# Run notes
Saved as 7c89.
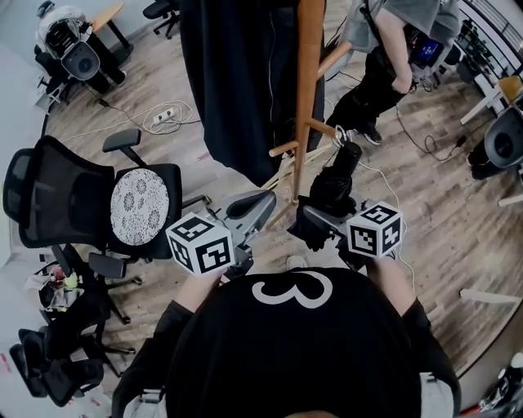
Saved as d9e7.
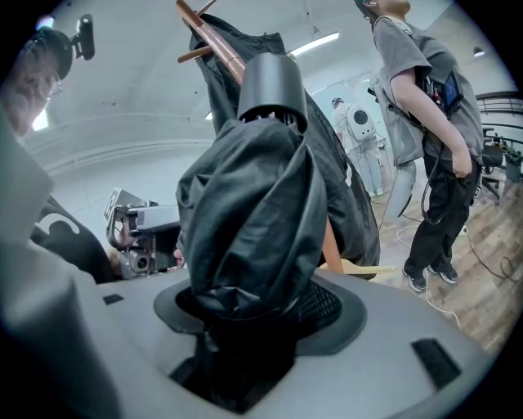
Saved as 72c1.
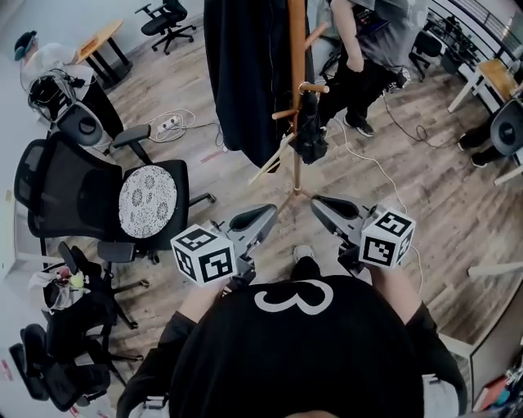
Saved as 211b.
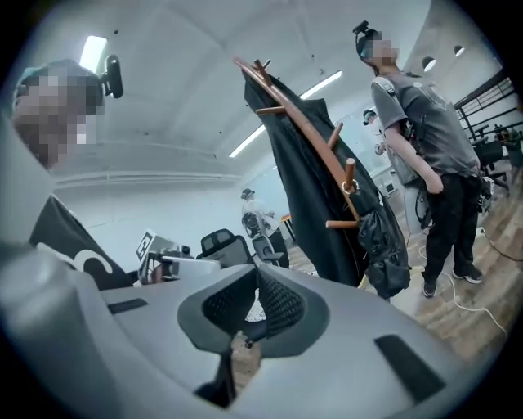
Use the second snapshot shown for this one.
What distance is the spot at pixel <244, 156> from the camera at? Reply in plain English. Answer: 0.060 metres from the camera.
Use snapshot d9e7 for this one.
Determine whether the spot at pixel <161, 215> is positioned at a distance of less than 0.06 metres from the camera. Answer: No.
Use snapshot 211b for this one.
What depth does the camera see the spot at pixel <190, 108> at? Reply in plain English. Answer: That's 2.076 metres.
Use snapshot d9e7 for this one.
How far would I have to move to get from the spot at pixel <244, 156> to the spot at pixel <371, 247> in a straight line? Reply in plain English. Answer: Straight line: 0.368 metres.
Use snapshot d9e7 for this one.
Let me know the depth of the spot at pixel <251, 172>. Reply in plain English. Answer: I'd say 0.060 metres.
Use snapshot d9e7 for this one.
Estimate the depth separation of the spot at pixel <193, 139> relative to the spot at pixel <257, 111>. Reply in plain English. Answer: 3.079 metres more distance.
